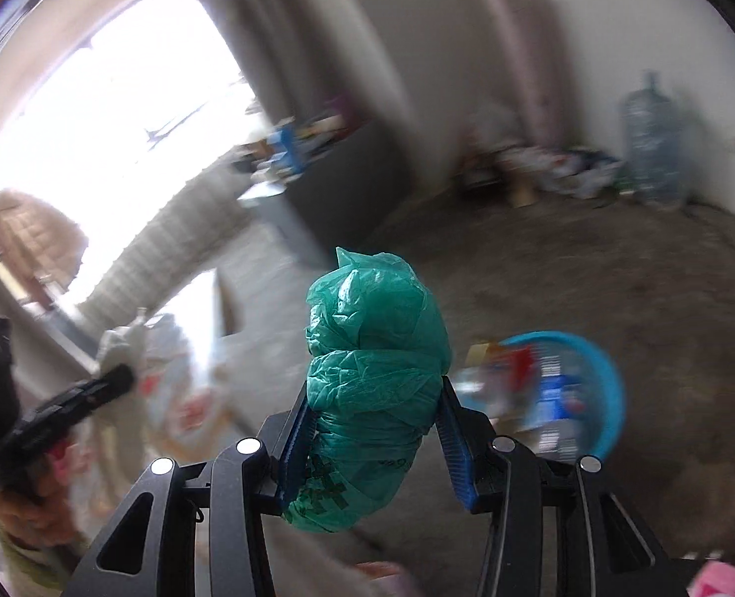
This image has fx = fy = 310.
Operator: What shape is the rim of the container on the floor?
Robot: Round
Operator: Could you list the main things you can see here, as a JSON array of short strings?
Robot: ["bundled plastic bag", "black gripper fingers", "blue-rimmed round container with items inside", "large clear water jug", "grey box-like unit with items on top", "pile of clutter by the wall", "bright window"]
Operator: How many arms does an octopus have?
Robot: An octopus has eight arms.
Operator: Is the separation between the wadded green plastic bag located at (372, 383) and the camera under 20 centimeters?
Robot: Yes.
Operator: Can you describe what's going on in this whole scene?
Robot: A black two-fingered gripper is holding a bundled green plastic bag in a dim room with a bare, dark floor. Behind it, out of focus, are a blue-rimmed container of assorted items, a clutter pile and a large clear jug near the wall. Bright light comes in from a window on the left, and part of another black device with a hand near it shows at the left edge.
